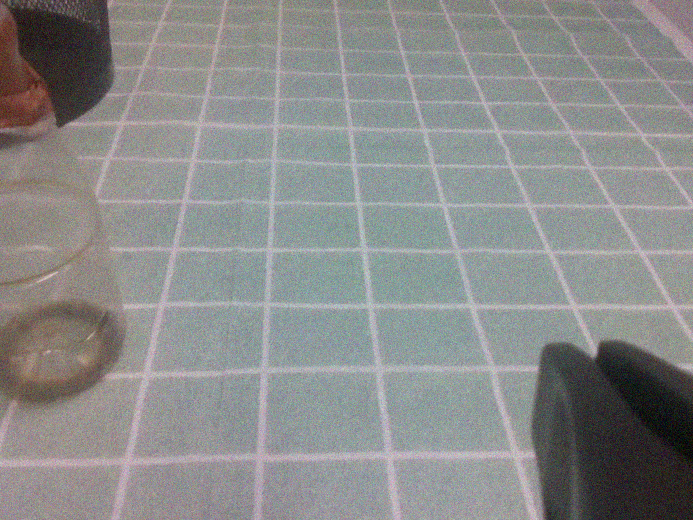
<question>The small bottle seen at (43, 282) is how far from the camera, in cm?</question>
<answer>About 23.9 centimeters from the camera.</answer>
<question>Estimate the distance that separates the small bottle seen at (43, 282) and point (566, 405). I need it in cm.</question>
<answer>The distance is about 19.9 centimeters.</answer>
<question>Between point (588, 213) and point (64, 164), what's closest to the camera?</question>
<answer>Point (64, 164) is the nearer one.</answer>
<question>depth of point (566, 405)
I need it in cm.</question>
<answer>10.0 centimeters.</answer>
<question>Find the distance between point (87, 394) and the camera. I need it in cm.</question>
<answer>The depth is 27.2 centimeters.</answer>
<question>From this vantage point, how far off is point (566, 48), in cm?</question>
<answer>53.7 centimeters.</answer>
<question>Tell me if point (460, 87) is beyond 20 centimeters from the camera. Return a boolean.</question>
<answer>true</answer>
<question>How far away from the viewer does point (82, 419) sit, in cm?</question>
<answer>Roughly 26.4 centimeters.</answer>
